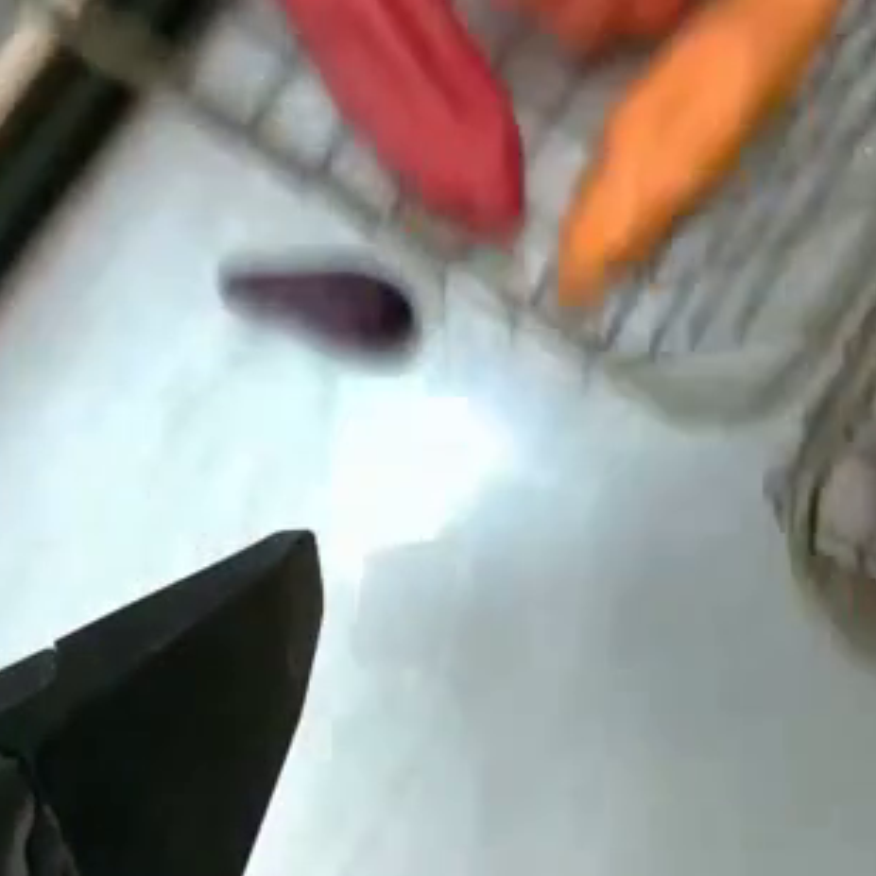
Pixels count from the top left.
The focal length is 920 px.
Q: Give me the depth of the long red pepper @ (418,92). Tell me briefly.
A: The long red pepper @ (418,92) has a depth from the camera of 0.255 metres.
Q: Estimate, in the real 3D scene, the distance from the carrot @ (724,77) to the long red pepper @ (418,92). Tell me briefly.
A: Between the carrot @ (724,77) and the long red pepper @ (418,92), the distance is 0.086 metres.
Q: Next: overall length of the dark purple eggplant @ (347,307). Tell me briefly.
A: The span of the dark purple eggplant @ (347,307) along its longest direction is 0.057 metres.
